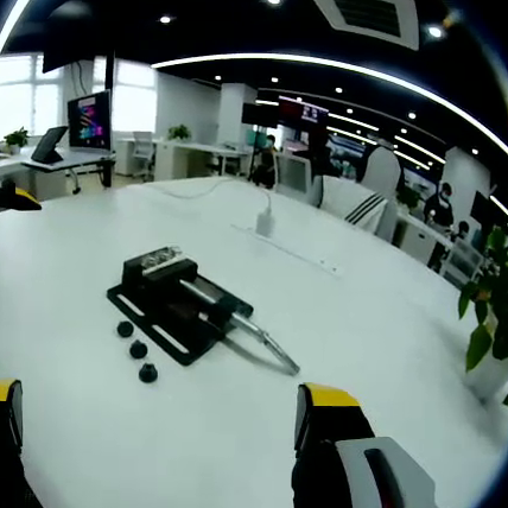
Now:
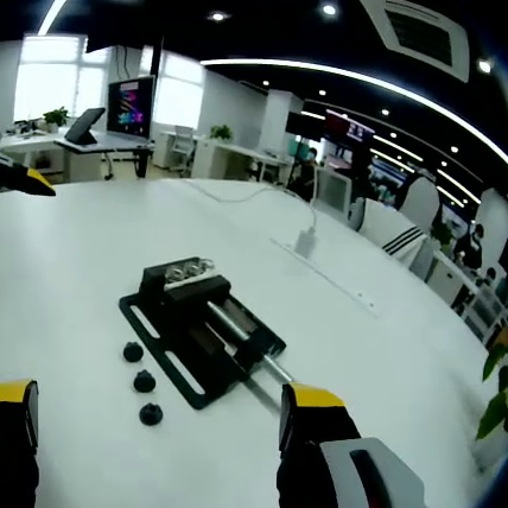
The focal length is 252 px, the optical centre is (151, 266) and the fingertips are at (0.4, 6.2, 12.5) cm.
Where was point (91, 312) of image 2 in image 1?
[82, 305]
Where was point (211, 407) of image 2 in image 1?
[197, 363]
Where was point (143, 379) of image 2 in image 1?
[137, 347]
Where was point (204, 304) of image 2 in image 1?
[177, 282]
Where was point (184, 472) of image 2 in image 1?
[183, 417]
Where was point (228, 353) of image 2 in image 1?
[202, 318]
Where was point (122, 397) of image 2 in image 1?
[121, 364]
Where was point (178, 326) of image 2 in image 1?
[158, 303]
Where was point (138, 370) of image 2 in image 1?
[131, 342]
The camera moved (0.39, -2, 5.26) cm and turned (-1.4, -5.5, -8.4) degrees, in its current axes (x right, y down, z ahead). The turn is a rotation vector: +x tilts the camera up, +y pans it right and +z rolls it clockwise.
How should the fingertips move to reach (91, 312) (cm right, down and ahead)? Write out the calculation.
Same point in image 1: (82, 305)
Lens distortion: small
Corrected for the turn = (82, 305) rotated by (1.4, 5.5, 8.4) degrees = (103, 289)
Parallax in y = 289 − 312 = -23 px
Pixels from centre = 289 − 266 = 23 px
Depth = (focal length × move down − pixels from centre × move ahead) ÷ parallax = (252 × (-2) − 23 × 5.26) ÷ (-23) = (-504 − 120.98) ÷ (-23) = -624.98 ÷ (-23) = 27.2 cm
Right of the camera ≈ -6.6 cm
Down from the camera ≈ 5.2 cm
Offset = (right, down, depth) − fingertips = (-6.6, 5.2, 27.2) − (0.4, 6.2, 12.5) = (-7.0, -1.0, 14.7) cm
Between the fingers? no
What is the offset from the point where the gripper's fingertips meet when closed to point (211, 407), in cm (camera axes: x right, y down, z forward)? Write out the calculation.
Same point in image 1: (197, 363)
Lens distortion: too large to triangulate
Depth ≈ 18.8 cm
Right of the camera ≈ 5.2 cm
Down from the camera ≈ 12.2 cm
Offset = (right, down, depth) − fingertips = (5.2, 12.2, 18.8) − (0.4, 6.2, 12.5) = (4.8, 6.0, 6.3) cm
Between the fingers? no
